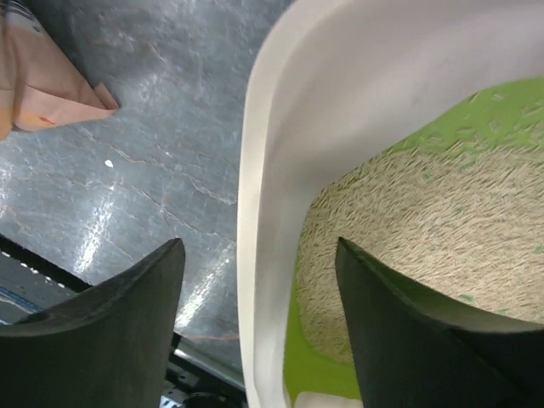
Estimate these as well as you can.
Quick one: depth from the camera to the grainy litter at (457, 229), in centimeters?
26.2 centimeters
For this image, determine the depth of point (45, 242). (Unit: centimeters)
35.7 centimeters
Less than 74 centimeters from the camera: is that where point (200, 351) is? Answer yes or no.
yes
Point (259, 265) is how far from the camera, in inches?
8.3 inches
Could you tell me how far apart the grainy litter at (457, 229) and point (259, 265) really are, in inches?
5.9 inches
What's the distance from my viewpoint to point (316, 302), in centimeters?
32.8 centimeters
